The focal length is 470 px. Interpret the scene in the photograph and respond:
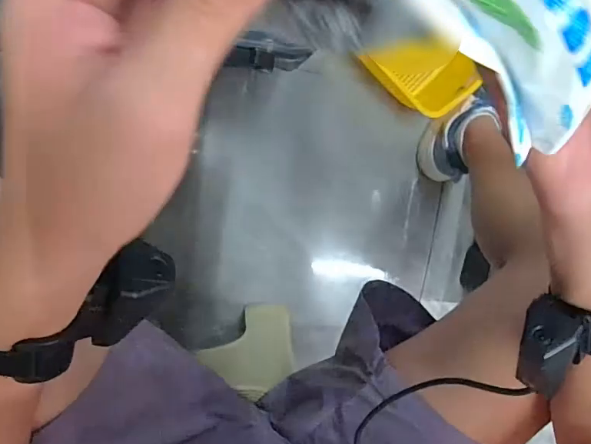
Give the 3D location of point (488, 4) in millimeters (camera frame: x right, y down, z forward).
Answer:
(51, -58, 107)

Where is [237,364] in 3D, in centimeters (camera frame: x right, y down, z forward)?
(-7.6, 18.7, 59.9)

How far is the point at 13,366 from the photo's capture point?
0.17 meters

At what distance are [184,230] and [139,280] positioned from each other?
53.8 cm

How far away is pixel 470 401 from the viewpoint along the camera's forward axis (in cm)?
35.0

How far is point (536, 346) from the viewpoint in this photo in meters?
0.21

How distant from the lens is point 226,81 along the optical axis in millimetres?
713

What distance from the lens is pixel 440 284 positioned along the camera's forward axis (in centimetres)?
88.3

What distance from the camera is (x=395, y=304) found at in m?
0.60

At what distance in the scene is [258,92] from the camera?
0.72 m

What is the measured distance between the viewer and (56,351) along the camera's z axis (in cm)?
18.9

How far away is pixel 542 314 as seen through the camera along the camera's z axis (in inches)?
8.86

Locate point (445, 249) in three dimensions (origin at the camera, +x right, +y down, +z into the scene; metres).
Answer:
(0.284, 0.046, 0.868)
